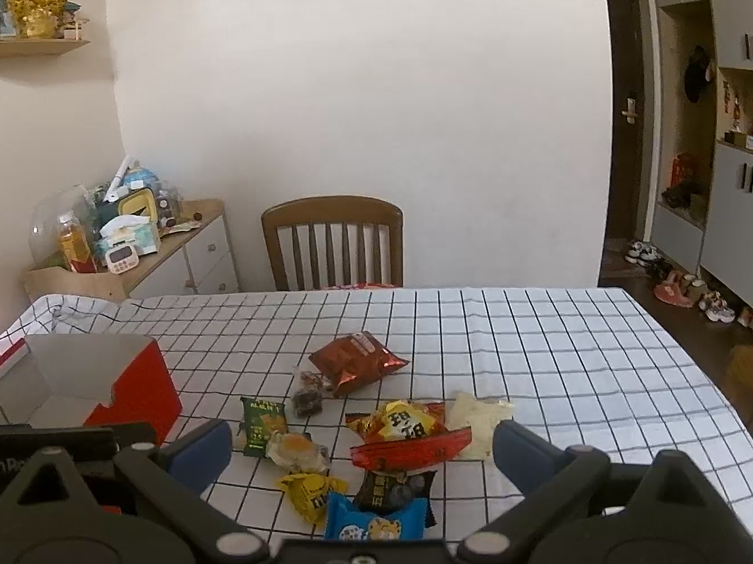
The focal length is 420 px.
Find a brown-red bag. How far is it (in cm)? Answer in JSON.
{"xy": [353, 362], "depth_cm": 49.8}
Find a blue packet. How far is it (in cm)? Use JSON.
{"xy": [347, 523], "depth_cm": 31.1}
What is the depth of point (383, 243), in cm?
125.2
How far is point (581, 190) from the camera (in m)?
1.18
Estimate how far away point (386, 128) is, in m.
1.15
